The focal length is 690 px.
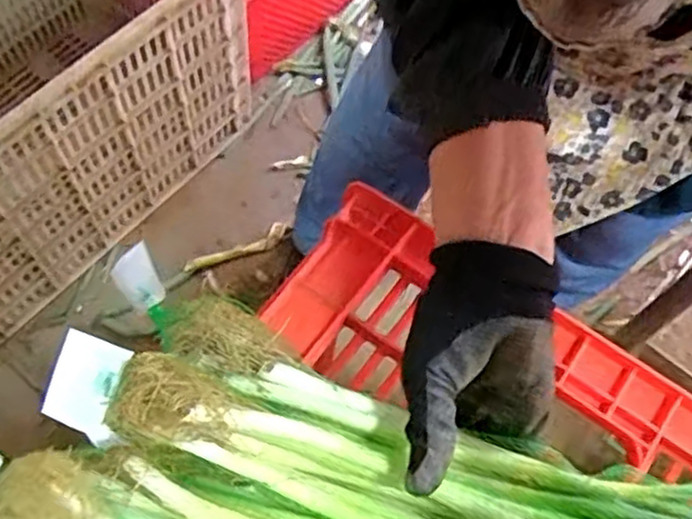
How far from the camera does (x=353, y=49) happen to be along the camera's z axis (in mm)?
1431

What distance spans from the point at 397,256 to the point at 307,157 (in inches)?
33.13

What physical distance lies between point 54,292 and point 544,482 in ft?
3.253

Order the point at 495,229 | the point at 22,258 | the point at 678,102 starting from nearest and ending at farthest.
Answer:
the point at 495,229 → the point at 678,102 → the point at 22,258

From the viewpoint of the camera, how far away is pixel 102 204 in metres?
1.147

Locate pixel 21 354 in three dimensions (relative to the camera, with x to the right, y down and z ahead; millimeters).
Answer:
(-548, 161, 1134)

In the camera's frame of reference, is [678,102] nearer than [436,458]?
No

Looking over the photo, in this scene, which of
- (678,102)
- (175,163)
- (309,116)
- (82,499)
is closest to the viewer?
(82,499)

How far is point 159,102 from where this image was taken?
1084mm

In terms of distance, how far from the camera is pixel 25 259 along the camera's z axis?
1068mm

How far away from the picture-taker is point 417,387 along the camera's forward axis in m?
0.370

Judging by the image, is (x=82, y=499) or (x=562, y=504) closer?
(x=82, y=499)

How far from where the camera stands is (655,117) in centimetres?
62.2

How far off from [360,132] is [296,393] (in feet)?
1.586

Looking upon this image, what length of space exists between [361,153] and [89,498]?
573 millimetres

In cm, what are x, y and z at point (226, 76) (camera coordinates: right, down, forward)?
(-20.6, -30.9, 118.5)

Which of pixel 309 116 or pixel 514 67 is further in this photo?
pixel 309 116

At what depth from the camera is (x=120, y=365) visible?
40.6 cm

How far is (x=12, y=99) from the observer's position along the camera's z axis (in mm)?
1349

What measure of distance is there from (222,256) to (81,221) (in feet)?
0.804

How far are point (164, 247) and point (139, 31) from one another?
394 mm

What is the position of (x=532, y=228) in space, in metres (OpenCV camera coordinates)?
(0.100, -0.016, 0.381)

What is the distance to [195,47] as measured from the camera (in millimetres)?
1068
